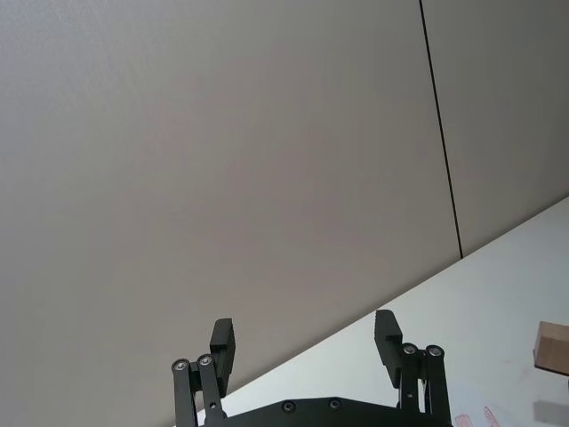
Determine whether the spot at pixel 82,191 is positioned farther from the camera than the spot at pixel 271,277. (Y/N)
N

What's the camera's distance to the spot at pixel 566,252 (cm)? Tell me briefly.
It's about 43.6 cm away.

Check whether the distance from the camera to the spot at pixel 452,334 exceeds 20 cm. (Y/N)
Y

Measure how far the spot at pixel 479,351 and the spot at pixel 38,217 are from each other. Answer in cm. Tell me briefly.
Roughly 42.7 cm.

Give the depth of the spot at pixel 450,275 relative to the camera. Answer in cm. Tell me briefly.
Maybe 44.1 cm.

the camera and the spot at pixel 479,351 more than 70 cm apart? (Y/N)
N

